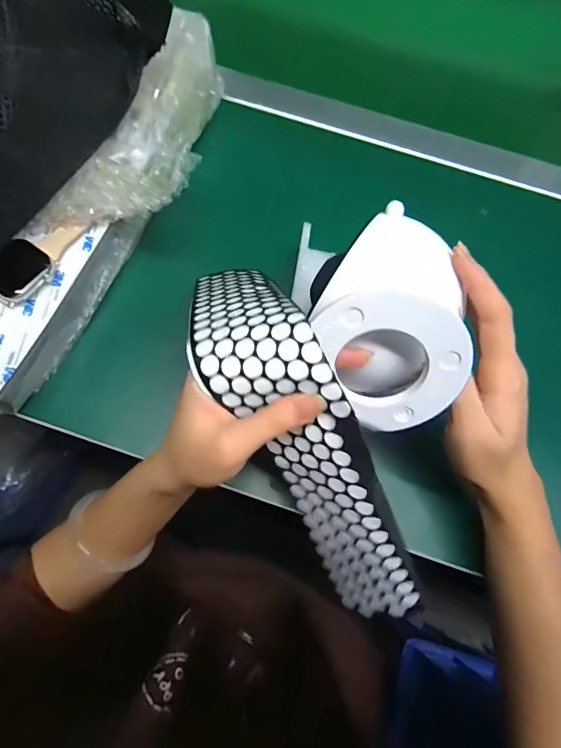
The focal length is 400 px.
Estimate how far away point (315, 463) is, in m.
0.193
